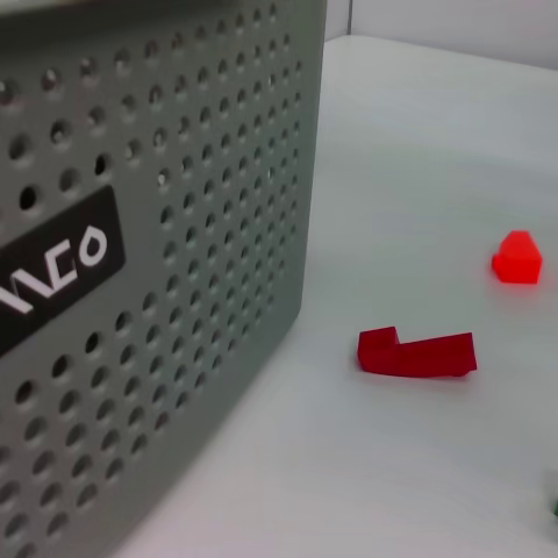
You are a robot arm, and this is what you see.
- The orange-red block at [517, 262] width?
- About 2.4 centimetres.
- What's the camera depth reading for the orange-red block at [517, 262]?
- Close to 36.4 centimetres.
